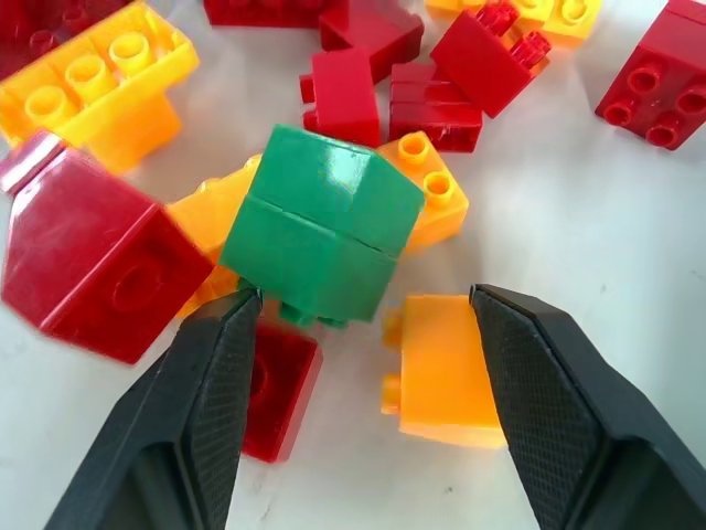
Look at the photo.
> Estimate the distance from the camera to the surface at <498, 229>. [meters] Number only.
0.138
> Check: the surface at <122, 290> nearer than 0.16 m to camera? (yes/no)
yes
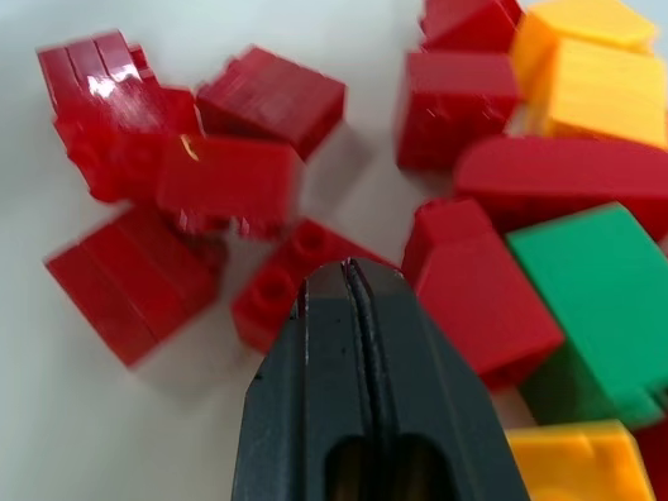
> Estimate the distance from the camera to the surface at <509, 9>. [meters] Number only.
0.167
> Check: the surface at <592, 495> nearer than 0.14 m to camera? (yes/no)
yes
